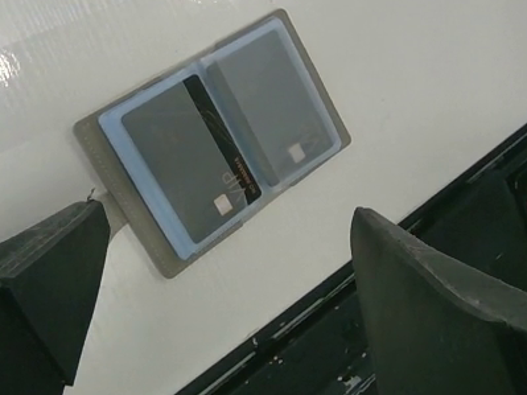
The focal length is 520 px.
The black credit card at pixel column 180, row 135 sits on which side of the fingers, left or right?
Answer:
left
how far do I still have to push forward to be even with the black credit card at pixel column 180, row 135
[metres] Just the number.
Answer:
0.113
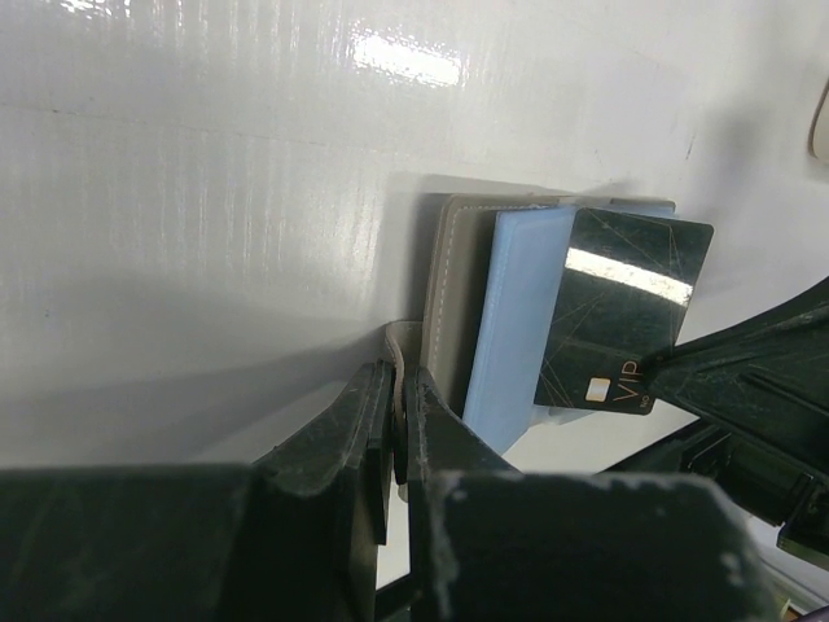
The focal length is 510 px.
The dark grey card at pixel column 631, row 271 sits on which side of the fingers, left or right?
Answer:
right
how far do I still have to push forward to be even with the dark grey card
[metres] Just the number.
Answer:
0.059
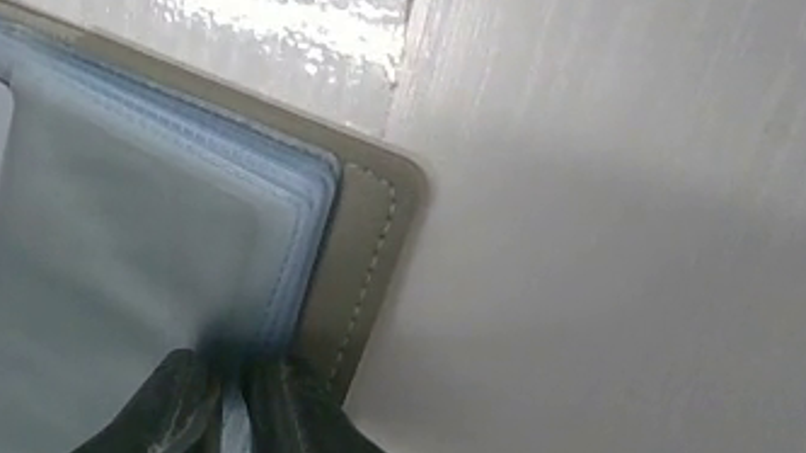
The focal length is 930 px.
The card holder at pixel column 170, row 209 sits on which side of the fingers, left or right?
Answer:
left
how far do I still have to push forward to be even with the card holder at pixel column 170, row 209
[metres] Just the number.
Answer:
0.016
